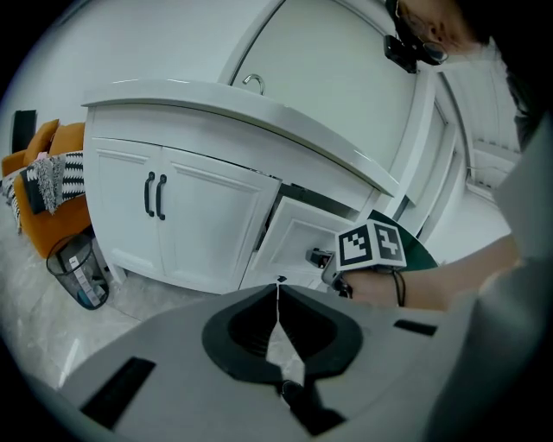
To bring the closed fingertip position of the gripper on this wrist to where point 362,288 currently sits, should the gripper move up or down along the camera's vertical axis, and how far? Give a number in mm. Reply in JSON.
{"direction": "down", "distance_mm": 46}

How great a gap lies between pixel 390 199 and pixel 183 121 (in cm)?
154.5

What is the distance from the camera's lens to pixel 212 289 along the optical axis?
0.461m

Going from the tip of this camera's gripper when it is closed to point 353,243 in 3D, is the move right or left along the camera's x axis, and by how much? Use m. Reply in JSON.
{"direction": "right", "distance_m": 0.108}

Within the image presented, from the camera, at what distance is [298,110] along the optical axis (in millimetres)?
721

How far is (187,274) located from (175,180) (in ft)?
1.094

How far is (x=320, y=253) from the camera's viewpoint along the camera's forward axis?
25.9cm

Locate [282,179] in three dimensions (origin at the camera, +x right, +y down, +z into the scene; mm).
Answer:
(16, -101, 302)

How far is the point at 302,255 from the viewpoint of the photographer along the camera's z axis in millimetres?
323

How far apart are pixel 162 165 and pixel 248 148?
206mm

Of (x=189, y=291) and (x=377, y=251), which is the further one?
(x=189, y=291)

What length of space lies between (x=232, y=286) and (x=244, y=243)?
225 mm

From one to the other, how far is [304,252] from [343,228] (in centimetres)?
11.0

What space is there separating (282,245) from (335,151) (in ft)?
0.797

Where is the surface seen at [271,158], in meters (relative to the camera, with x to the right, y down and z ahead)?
(-0.010, -0.141, 0.275)

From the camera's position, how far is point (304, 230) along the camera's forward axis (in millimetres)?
272

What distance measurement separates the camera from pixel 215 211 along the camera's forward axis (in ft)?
1.021

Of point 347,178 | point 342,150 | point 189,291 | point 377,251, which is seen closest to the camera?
point 377,251

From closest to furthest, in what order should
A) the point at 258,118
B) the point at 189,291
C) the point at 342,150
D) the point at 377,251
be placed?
the point at 377,251
the point at 258,118
the point at 342,150
the point at 189,291

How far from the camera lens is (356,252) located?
168 mm

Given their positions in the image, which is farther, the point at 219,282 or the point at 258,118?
the point at 219,282

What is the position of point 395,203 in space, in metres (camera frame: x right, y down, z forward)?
(1.207, -0.184, 1.049)

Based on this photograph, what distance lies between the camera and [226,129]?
22.9 cm

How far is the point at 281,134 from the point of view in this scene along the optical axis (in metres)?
0.245

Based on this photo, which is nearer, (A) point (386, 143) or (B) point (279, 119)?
(B) point (279, 119)

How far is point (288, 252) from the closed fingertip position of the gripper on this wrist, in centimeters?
20.0

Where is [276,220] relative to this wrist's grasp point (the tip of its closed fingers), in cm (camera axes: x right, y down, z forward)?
(-0.7, -5.5, 14.2)
